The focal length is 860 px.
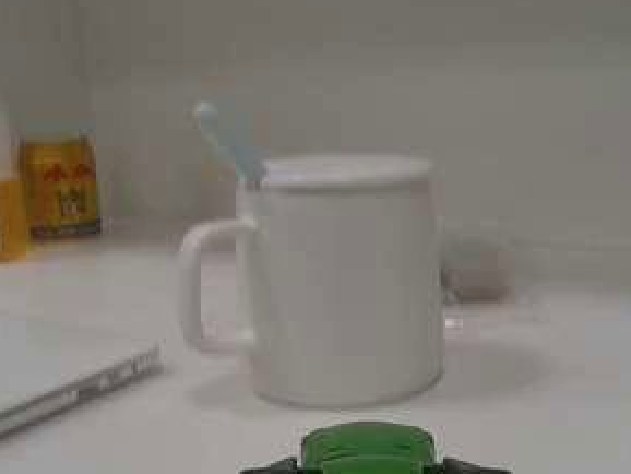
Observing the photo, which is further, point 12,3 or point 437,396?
point 12,3

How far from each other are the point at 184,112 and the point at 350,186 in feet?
1.68

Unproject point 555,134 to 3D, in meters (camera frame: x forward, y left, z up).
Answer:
(0.614, -0.172, 0.073)

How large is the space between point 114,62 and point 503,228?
43.1cm

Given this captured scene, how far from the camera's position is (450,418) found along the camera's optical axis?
332 millimetres

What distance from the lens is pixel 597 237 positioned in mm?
609

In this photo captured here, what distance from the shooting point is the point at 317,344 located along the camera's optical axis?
34.2 centimetres

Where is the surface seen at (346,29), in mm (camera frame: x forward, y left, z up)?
(698, -25, 166)

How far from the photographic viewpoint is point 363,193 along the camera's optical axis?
1.099 feet

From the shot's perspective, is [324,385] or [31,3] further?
[31,3]

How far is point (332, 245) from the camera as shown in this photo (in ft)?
1.10

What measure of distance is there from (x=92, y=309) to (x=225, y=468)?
25.8cm

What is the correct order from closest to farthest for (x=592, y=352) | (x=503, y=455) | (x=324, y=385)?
(x=503, y=455)
(x=324, y=385)
(x=592, y=352)

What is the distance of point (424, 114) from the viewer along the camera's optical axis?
0.67 m

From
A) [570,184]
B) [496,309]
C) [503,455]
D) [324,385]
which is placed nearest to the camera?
[503,455]

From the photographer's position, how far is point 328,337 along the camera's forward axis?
341mm

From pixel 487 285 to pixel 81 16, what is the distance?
0.56m

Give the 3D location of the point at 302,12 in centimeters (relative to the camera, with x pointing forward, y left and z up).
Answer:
(71.8, 1.1, 18.5)

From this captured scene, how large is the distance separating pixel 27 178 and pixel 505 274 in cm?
42.2

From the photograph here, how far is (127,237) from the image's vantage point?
75.6 cm

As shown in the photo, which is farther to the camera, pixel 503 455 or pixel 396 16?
pixel 396 16

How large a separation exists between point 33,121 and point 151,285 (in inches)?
13.25

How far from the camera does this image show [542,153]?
2.042 ft
